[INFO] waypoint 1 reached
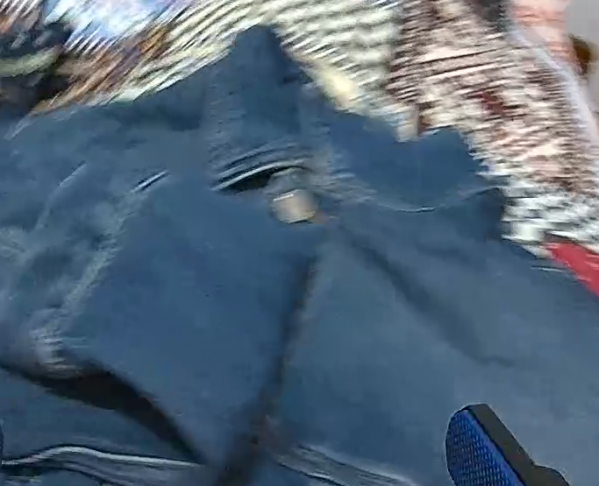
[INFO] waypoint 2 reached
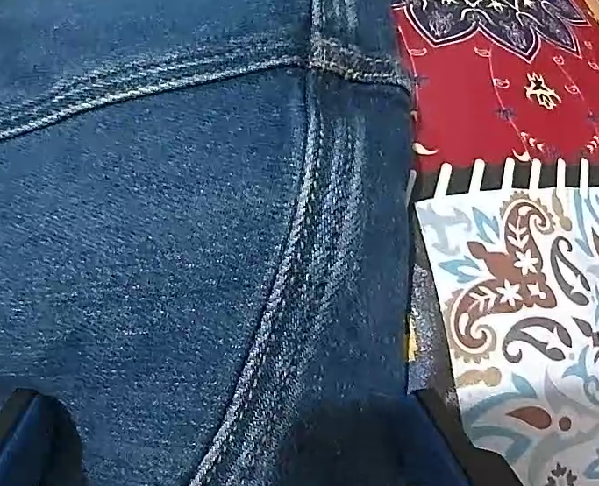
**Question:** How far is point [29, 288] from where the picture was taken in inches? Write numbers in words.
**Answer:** Five inches.

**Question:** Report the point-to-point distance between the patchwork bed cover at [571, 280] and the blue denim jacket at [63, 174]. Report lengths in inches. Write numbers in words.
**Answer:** Five inches.

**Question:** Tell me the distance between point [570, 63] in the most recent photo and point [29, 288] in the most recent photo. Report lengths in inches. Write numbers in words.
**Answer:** Seven inches.

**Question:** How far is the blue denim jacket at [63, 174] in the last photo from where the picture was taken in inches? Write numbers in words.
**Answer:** Five inches.

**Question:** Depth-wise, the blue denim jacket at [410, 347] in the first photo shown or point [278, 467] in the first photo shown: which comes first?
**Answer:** Point [278, 467] in the first photo shown.

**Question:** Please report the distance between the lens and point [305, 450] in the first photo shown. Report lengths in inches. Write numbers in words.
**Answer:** Eight inches.

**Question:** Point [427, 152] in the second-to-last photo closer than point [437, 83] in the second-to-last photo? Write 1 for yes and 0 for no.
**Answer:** 1

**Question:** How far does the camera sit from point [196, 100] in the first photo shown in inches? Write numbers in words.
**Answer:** Twelve inches.

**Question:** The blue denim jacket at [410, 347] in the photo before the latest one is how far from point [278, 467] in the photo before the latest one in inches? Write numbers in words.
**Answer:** Three inches.

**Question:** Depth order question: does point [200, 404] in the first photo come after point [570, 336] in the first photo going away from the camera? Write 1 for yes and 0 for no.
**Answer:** 0

